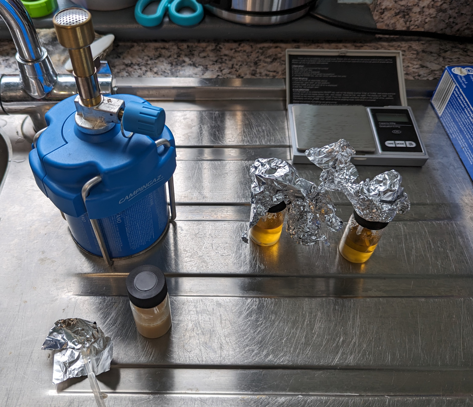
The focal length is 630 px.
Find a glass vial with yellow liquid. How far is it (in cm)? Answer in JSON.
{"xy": [360, 238], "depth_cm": 52.6}
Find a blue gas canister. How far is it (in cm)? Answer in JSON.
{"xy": [105, 156], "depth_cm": 45.2}
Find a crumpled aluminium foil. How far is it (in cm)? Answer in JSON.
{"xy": [362, 192], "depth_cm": 48.4}
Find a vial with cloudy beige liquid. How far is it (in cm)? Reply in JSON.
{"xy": [149, 300], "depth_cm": 44.7}
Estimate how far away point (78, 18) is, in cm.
41.1
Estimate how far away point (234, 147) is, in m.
0.625
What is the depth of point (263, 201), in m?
0.489
